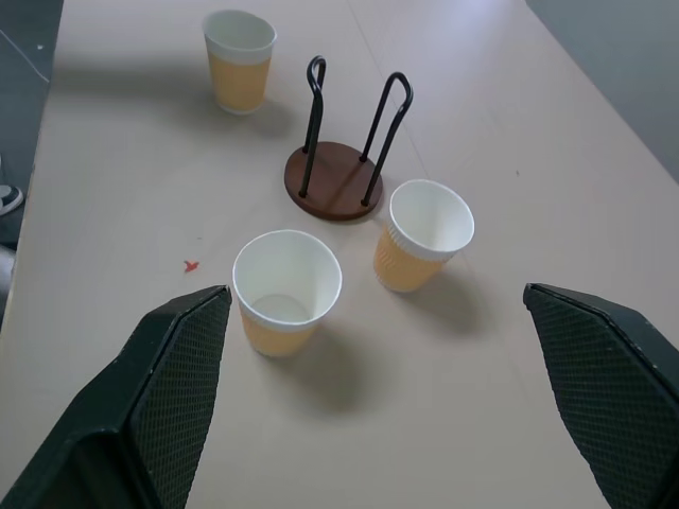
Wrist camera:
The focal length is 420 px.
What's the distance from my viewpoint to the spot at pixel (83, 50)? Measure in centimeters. 47.2 centimeters
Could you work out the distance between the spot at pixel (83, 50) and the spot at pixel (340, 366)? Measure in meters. 0.456 meters
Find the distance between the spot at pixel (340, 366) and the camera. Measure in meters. 0.337 meters
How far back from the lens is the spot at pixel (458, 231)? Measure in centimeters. 34.7 centimeters
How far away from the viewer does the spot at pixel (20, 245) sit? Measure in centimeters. 33.4 centimeters
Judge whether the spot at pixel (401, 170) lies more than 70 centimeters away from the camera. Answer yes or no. no
